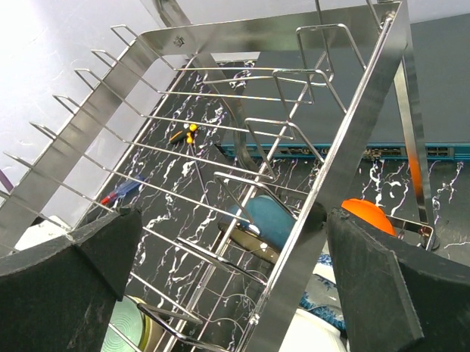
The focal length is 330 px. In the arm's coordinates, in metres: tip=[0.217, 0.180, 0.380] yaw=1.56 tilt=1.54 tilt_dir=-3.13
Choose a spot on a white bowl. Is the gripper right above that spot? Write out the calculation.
White bowl: pixel (311, 336)
Going straight down, the gripper lands at: (373, 346)
Gap right in the picture ≈ -0.041 m
Gap up in the picture ≈ -0.006 m, ignoring height (the point only appears above the landing spot because of the viewpoint)
Picture right, in the arm's axes = (cos(yaw), sin(yaw)) = (cos(1.56), sin(1.56)) = (0.011, 1.000)
Picture up, in the arm's axes = (-sin(yaw), cos(yaw)) = (-1.000, 0.011)
Move = gap right * picture right + gap up * picture up = -0.041 * (0.011, 1.000) + (-0.006) * (-1.000, 0.011) = (0.006, -0.041) m
Goal = tip + move = (0.217, 0.180) + (0.006, -0.041) = (0.223, 0.139) m
Distance to move = sqrt(0.006^2 + (-0.041)^2) = 0.041 m
Lined up (within 0.02 m)? 0.041 >= 0.02, so no
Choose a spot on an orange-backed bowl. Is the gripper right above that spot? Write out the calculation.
Orange-backed bowl: pixel (362, 204)
Going straight down, the gripper lands at: (373, 346)
Gap right in the picture ≈ 0.040 m, ignoring height (the point only appears left of the landing spot because of the viewpoint)
Gap up in the picture ≈ 0.127 m
Picture right, in the arm's axes = (cos(yaw), sin(yaw)) = (cos(1.56), sin(1.56)) = (0.011, 1.000)
Picture up, in the arm's axes = (-sin(yaw), cos(yaw)) = (-1.000, 0.011)
Move = gap right * picture right + gap up * picture up = 0.040 * (0.011, 1.000) + 0.127 * (-1.000, 0.011) = (-0.127, 0.041) m
Goal = tip + move = (0.217, 0.180) + (-0.127, 0.041) = (0.090, 0.221) m
Distance to move = sqrt((-0.127)^2 + 0.041^2) = 0.133 m
Lined up (within 0.02 m)? 0.133 >= 0.02, so no
